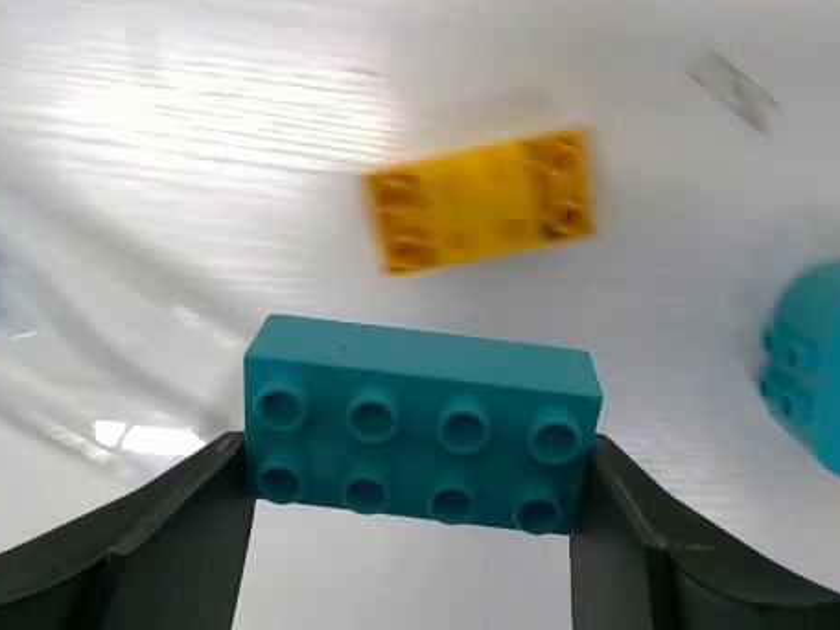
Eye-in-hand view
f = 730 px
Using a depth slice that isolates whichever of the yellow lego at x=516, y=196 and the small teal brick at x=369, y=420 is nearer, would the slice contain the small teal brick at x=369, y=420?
Yes.
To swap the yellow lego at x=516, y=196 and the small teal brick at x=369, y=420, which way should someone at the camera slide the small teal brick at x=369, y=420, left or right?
Right.
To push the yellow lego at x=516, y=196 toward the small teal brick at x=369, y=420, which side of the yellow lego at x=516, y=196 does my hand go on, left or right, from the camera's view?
Right.
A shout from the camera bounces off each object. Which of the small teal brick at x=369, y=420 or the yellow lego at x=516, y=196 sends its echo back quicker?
The small teal brick.
